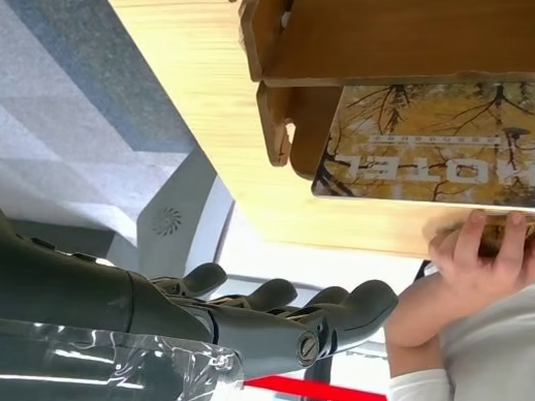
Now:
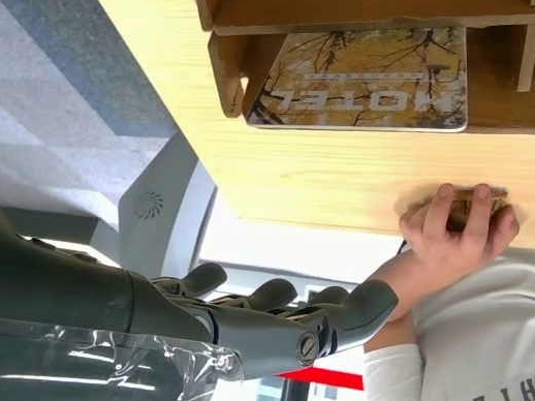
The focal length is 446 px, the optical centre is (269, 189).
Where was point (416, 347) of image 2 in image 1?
[444, 372]
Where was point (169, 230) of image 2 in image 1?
[188, 247]
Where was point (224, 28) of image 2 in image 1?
[275, 80]
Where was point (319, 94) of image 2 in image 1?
[389, 160]
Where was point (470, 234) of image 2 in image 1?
[503, 260]
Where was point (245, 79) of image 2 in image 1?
[291, 125]
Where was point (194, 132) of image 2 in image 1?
[219, 158]
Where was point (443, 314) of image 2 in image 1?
[472, 337]
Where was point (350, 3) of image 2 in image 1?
[410, 55]
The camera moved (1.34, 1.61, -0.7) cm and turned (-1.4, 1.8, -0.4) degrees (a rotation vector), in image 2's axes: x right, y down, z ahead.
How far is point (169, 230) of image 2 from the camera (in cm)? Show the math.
In image 1: (188, 247)
Lens distortion: small
Without the rotation = (188, 247) rotated by (1.4, -1.8, 0.4) degrees = (173, 236)
Shift in y = 236 - 230 = 6 px, too small to triangulate
Depth by eye ≈ 133.8 cm
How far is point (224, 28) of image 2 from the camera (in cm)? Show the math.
In image 1: (275, 80)
Lens distortion: small
Without the rotation = (275, 80) rotated by (1.4, -1.8, 0.4) degrees = (262, 68)
Shift in y = 68 - 28 = 40 px
Pixels from centre = 68 - 189 = -121 px
Depth = (focal length × move down - pixels from centre × move ahead) / shift = (446 × 1.61 - (-121) × (-0.7)) / 40 = (718.06 - 84.7) / 40 = 633.36 / 40 = 15.8 cm
